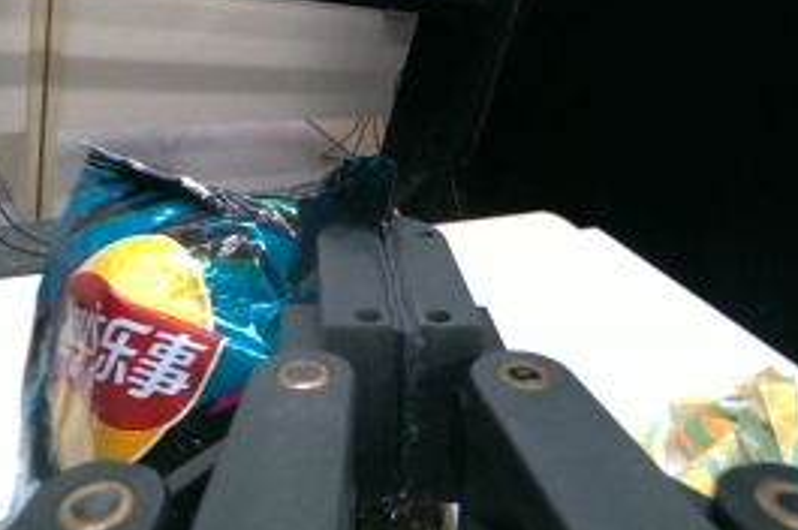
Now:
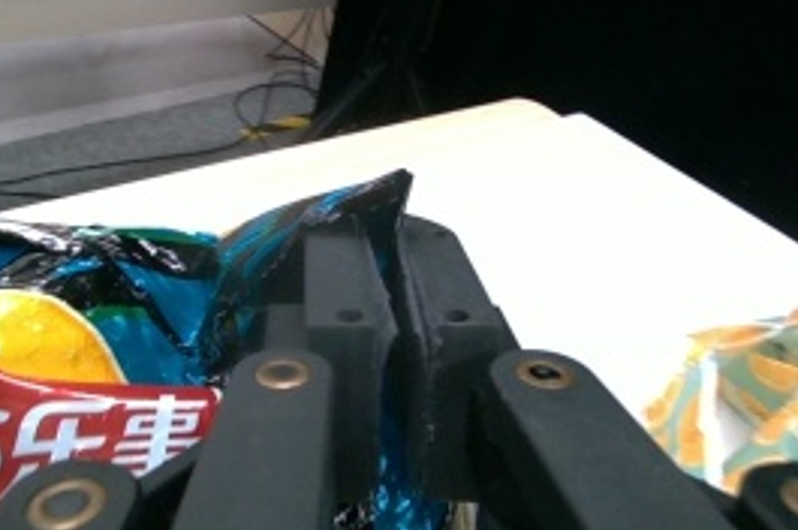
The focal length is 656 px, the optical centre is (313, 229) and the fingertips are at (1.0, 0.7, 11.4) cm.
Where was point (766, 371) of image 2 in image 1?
[711, 425]
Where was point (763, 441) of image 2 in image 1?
[696, 466]
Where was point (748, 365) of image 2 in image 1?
[700, 422]
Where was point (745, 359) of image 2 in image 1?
[698, 418]
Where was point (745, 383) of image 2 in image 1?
[690, 430]
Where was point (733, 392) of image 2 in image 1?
[684, 438]
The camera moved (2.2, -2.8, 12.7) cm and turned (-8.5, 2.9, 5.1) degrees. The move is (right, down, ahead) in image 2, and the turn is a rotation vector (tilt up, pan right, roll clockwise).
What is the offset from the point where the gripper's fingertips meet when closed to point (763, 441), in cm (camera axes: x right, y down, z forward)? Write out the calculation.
Same point in image 1: (696, 466)
Lens distortion: small
Without the rotation = (696, 466) rotated by (8.5, -2.9, -5.1) degrees = (654, 325)
Shift in y = 325 − 441 = -116 px
Pixels from centre = 325 − 229 = 96 px
Depth = (focal length × move down − pixels from centre × move ahead) ÷ shift = (656 × (-2.8) − 96 × 12.7) ÷ (-116) = (-1836.8 − 1219.2) ÷ (-116) = -3056 ÷ (-116) = 26.3 cm
Right of the camera ≈ 18.2 cm
Down from the camera ≈ 8.6 cm
Offset = (right, down, depth) − fingertips = (18.2, 8.6, 26.3) − (1.0, 0.7, 11.4) = (17.2, 7.9, 14.9) cm
Would closing now pinch that exact spot? no
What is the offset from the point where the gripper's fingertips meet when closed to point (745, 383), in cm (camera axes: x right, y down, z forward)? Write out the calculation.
Same point in image 1: (690, 430)
Lens distortion: small
Without the rotation = (690, 430) rotated by (8.5, -2.9, -5.1) degrees = (648, 293)
Shift in x = 648 − 745 = -97 px
Pixels from centre = 648 − 313 = 335 px
Depth = (focal length × move right − pixels from centre × move ahead) ÷ shift = (656 × 2.2 − 335 × 12.7) ÷ (-97) = (1443.2 − 4254.5) ÷ (-97) = -2811.3 ÷ (-97) = 29.0 cm
Right of the camera ≈ 19.3 cm
Down from the camera ≈ 6.9 cm
Offset = (right, down, depth) − fingertips = (19.3, 6.9, 29.0) − (1.0, 0.7, 11.4) = (18.3, 6.2, 17.6) cm
Would closing now pinch that exact spot? no
